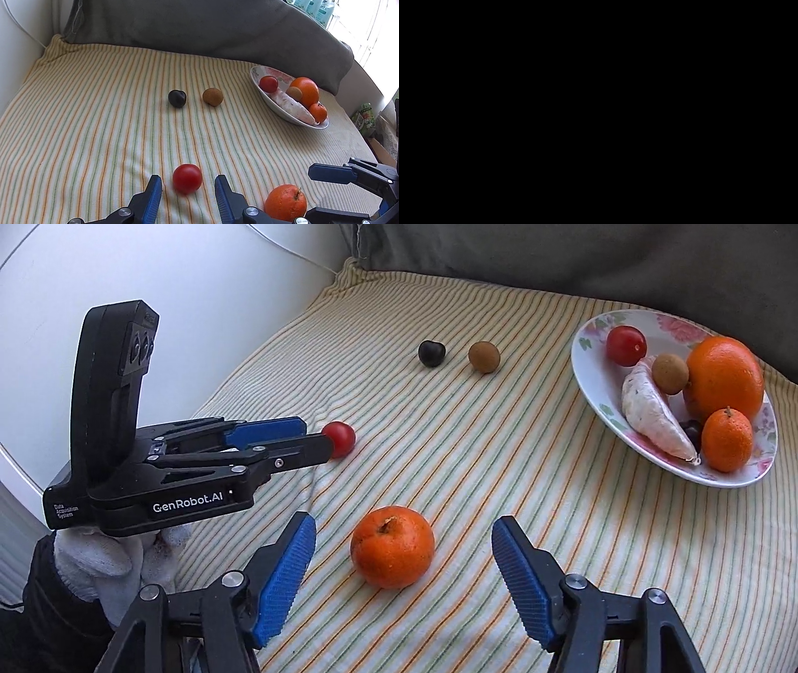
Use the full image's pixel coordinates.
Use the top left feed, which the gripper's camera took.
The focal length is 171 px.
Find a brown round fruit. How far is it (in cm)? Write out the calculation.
Position in the image: (212, 96)
Opposite edges: (203, 91), (222, 101)
Apparent span = sqrt((222 - 203)**2 + (101 - 91)**2) = 21 px
Actual span ~ 2.8 cm
Distance from the camera = focal length * actual span / apparent span = 171 * 2.8 / 21 = 22.8 cm
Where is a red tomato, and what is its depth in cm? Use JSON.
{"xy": [187, 179], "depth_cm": 12.9}
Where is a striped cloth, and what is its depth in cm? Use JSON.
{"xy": [80, 131], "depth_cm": 15.6}
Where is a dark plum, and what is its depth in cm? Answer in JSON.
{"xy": [177, 98], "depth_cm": 20.6}
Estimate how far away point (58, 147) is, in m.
0.137
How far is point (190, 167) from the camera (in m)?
0.135
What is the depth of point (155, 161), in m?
0.154
